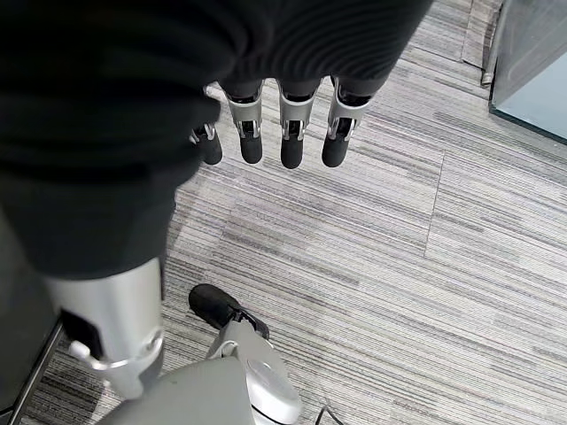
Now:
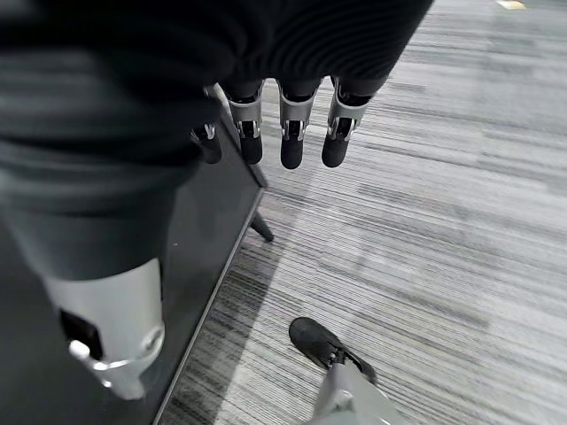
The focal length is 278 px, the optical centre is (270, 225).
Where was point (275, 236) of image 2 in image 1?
[177, 204]
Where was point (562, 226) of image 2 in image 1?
[414, 206]
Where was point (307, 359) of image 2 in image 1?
[206, 324]
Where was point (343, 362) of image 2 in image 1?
[238, 321]
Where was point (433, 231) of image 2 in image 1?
[323, 205]
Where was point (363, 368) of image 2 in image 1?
[258, 326]
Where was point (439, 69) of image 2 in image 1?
hidden
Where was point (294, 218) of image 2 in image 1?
[199, 186]
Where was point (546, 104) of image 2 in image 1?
[414, 107]
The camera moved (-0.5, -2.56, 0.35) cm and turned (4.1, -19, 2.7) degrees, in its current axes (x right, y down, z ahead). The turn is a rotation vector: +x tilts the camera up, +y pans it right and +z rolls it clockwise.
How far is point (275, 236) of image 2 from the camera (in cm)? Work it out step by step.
In image 1: (177, 204)
Lens distortion: small
With the camera's turn undone = (177, 204) rotated by (-4.1, 19, -2.7) degrees = (272, 227)
Parallax in y = 227 - 236 = -9 px, too small to triangulate
Depth by eye ≈ 69.8 cm
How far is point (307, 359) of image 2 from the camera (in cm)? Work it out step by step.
In image 1: (206, 324)
Lens distortion: small
With the camera's turn undone = (206, 324) rotated by (-4.1, 19, -2.7) degrees = (304, 346)
Parallax in y = 346 - 359 = -13 px
Pixels from centre = 346 - 225 = 121 px
Depth = (focal length × move down - pixels from centre × move ahead) / parallax = (278 × (-2.56) - 121 × 0.35) / (-13) = (-711.68 - 42.35) / (-13) = -754.03 / (-13) = 58.0 cm
